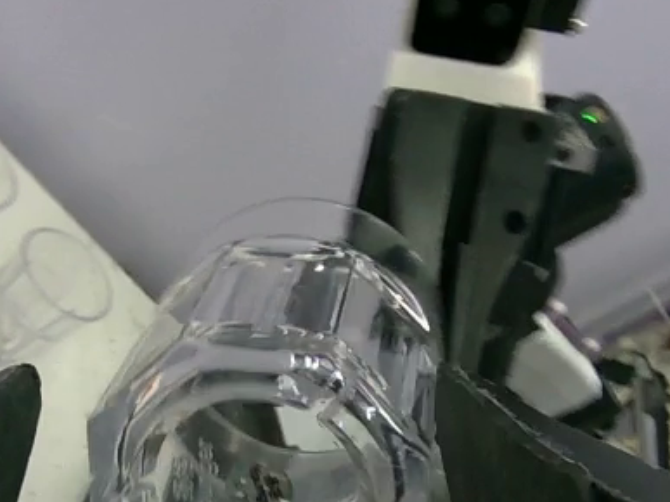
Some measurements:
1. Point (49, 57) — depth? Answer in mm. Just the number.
681
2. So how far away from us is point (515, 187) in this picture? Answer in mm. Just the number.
230
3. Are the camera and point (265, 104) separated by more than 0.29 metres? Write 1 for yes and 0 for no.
1
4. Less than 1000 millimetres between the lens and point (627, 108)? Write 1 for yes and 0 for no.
1
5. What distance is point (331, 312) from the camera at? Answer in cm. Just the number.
14
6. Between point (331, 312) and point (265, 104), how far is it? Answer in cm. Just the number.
59
